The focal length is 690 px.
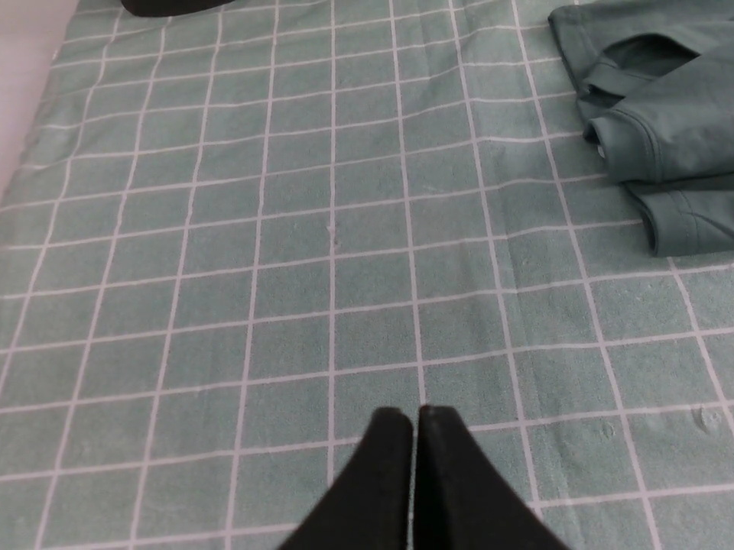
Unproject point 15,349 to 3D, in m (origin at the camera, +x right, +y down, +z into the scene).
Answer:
(-0.208, 0.044, 0.422)

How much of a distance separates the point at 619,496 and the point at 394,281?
0.168m

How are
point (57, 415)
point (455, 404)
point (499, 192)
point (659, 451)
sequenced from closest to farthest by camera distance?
point (659, 451) < point (455, 404) < point (57, 415) < point (499, 192)

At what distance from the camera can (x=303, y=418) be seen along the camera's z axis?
36.1 cm

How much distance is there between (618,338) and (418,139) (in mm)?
194

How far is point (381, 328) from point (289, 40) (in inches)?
11.55

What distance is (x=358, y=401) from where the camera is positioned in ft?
1.186

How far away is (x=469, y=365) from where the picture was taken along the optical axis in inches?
14.27

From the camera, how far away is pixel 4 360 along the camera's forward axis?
41.8 centimetres

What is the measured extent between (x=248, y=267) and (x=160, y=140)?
0.150 metres

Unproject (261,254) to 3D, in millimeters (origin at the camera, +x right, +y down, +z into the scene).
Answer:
(-65, -13, 434)

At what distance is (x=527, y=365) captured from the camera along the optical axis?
355 millimetres

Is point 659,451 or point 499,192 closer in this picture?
point 659,451

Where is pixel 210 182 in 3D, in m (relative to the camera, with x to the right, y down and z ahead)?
(-0.107, -0.064, 0.481)

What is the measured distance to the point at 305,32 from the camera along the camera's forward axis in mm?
570

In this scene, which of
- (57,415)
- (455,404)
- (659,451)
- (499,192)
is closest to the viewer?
(659,451)

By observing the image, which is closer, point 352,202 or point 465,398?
point 465,398

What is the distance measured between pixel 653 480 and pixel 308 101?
351 millimetres

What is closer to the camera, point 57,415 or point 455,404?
point 455,404

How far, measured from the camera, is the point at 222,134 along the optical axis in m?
0.511

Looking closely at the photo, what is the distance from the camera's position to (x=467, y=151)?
453 millimetres

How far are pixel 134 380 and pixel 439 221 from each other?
200 mm

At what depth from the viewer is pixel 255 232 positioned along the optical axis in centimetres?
44.6
